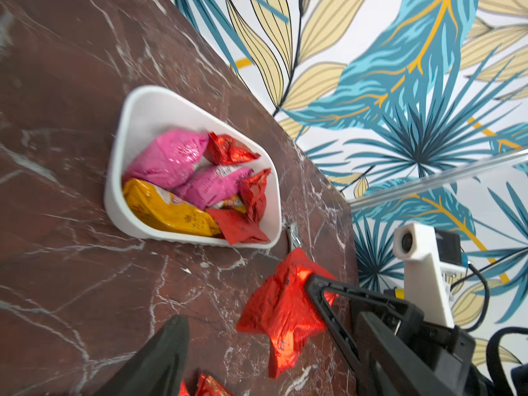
Relative to my fingers, the wrench is on my right.
Relative to the jaws, the side-to-side position of the red tea bag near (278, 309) is 0.5 centimetres right.
From the hand's current position, the white storage box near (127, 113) is to the left.
The approach-axis offset between the TCP and the red tea bag is 6.4 centimetres.
In the tool frame, the up-or-down offset from the tool line to the white storage box is 5.9 centimetres up.
